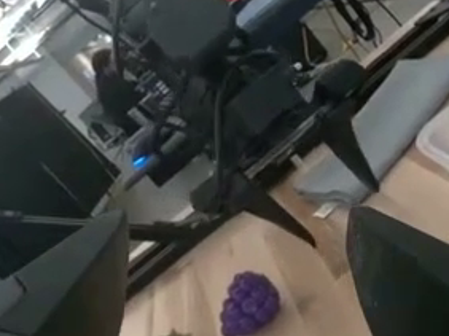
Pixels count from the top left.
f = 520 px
will need to grip the produce at [249, 311], how wide is it
(a) 2.5 cm
(b) 3.6 cm
(c) 5.1 cm
(d) 1.8 cm

c

Looking at this photo, what's the depth of the produce at [249, 311]?
(a) 6.7 cm
(b) 46.7 cm
(c) 12.8 cm
(d) 24.4 cm

b

